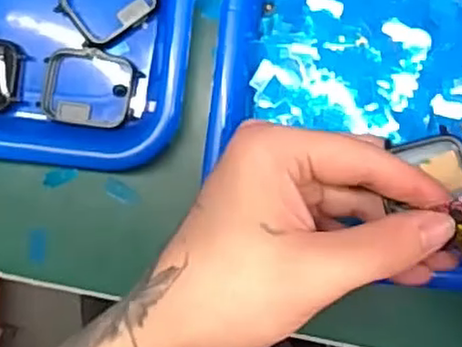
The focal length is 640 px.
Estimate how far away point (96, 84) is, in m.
0.32
